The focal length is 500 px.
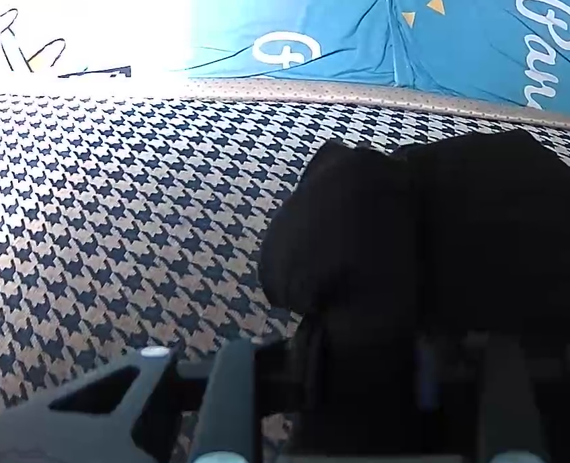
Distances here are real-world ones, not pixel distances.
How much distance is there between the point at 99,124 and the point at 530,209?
1.391ft

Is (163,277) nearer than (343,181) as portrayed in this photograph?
No

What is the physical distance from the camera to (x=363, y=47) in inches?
19.28

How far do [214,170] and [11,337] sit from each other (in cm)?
20.7

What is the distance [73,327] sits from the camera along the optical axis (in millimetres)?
274

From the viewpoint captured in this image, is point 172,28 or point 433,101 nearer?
point 433,101

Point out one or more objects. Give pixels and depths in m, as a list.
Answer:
- black garment (525, 234): 0.156 m

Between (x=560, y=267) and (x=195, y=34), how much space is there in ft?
1.589

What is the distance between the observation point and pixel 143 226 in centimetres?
34.8

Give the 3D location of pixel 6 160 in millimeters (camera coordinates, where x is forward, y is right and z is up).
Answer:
(423, -269, 62)

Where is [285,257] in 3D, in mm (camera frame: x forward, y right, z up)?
(137, 0, -7)

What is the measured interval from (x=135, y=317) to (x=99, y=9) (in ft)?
1.413

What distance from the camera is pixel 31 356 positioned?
10.03 inches

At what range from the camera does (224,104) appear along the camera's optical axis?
0.498 metres

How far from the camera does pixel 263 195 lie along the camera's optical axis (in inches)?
14.55

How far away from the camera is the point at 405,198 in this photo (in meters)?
0.137

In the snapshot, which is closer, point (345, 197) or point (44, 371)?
point (345, 197)

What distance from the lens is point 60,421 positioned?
0.233ft
